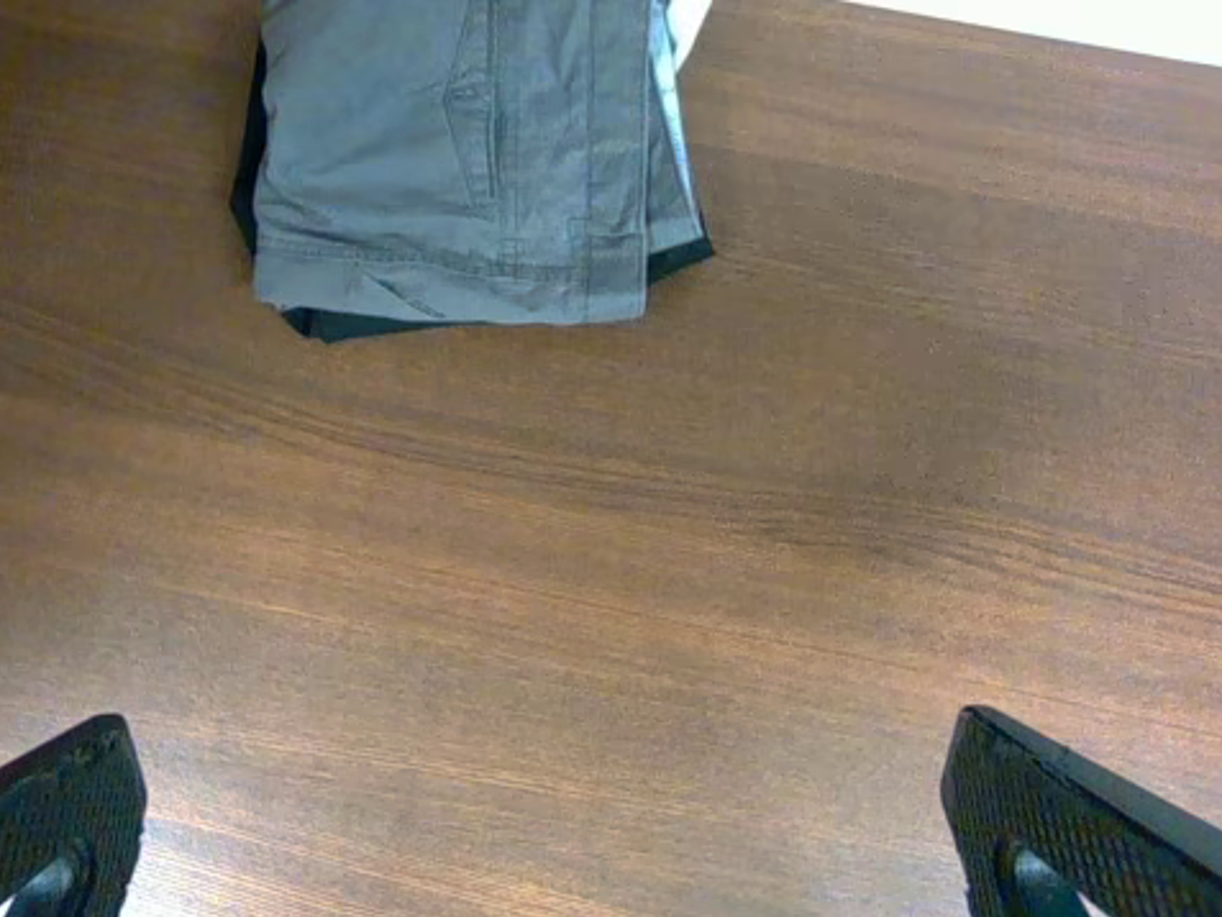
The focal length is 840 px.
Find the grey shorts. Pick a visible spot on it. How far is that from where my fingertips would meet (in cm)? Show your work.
Where the fingertips would meet: pixel (544, 757), depth ≈ 9.5 cm
Grey shorts: pixel (477, 195), depth ≈ 51.9 cm
Ahead = object depth - fingertip depth = 51.9 - 9.5 = 42.4 cm
Right of the fingertips ≈ -4.6 cm
Down from the fingertips ≈ -20.0 cm
Total distance = √(ahead² + right² + down²) = √(42.4² + (-4.6)² + (-20.0)²) = 47.1 cm
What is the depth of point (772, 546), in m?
0.521
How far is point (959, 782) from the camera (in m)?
0.094
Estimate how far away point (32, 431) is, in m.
0.528
